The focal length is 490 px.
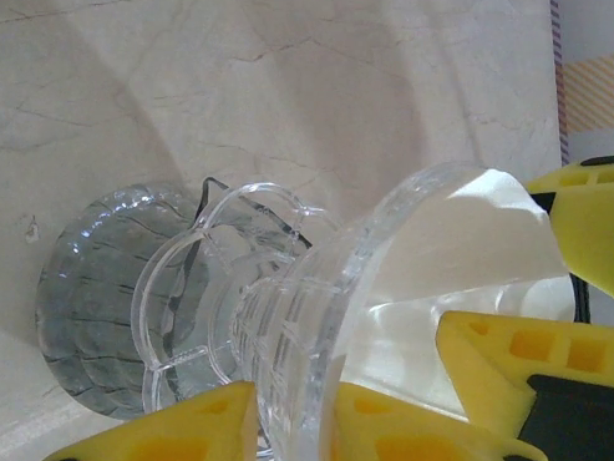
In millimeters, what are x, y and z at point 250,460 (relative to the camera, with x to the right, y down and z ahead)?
(-9, 38, 80)

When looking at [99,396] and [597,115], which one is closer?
[99,396]

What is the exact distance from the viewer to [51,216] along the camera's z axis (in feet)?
0.693

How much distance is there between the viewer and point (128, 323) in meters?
0.184

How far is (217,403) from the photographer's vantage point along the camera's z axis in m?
0.080

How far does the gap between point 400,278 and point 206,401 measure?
8.0 centimetres

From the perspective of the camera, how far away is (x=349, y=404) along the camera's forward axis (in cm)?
7.9

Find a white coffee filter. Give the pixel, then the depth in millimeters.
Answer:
(482, 246), 137 millimeters

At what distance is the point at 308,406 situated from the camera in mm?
84

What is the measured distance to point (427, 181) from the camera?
0.314 feet

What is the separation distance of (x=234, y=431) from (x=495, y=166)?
18.59 inches

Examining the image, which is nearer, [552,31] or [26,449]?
[26,449]

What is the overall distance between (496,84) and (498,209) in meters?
0.412

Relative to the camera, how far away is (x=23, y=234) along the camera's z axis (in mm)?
204

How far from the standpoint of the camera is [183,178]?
255mm

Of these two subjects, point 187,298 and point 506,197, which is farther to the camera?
point 187,298

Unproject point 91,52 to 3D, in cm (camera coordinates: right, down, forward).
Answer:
(-10.0, -8.2, 22.0)
